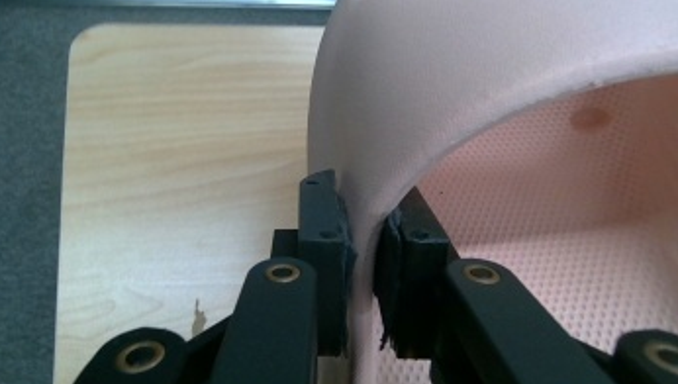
Query: What is the distance between the camera and the thin pink strap near (526,75)? Use cm. Leave out the unit.
Result: 7.5
Query: Between the thin pink strap near (526,75) and the spot at (675,185), what's the distance? Use cm. Leave out the unit.
Result: 14.4
Query: How far off is the spot at (48,77) from whoever took this picture? Use cm. Leave out the unit.
Result: 92.8
Query: Depth estimate for the spot at (522,71), please. Use cm. Leave out the unit.
Result: 7.6
Query: What is the depth separation between the spot at (214,169) and the spot at (296,32), the farther of the two? Use cm. Leave out the unit.
Result: 5.6
Query: Is the spot at (547,55) located more distant from the camera compared to the spot at (102,294)?
Result: No.
Query: Find the depth of the spot at (675,185). Use cm. Leave out the unit.
Result: 17.6
